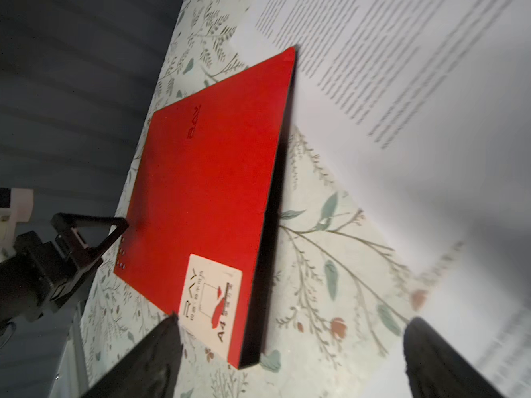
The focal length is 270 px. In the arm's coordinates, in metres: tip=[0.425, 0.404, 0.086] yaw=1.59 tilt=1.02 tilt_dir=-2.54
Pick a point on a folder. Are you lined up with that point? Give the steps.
Folder: pixel (206, 178)
Going straight down, the gripper lands at: (380, 311)
Error right in the image: about -0.167 m
Error up in the image: about 0.106 m
Image right, in the arm's axes = (cos(yaw), sin(yaw)) = (cos(1.59), sin(1.59)) = (-0.019, 1.000)
Image up, in the arm's axes = (-sin(yaw), cos(yaw)) = (-1.000, -0.019)
Move = error right * image right + error up * image up = -0.167 * (-0.019, 1.000) + 0.106 * (-1.000, -0.019) = (-0.103, -0.169) m
Goal = tip + move = (0.425, 0.404) + (-0.103, -0.169) = (0.322, 0.235) m
Distance to move = sqrt((-0.103)^2 + (-0.169)^2) = 0.198 m
Lined up (within 0.02 m)? 0.198 >= 0.02, so no
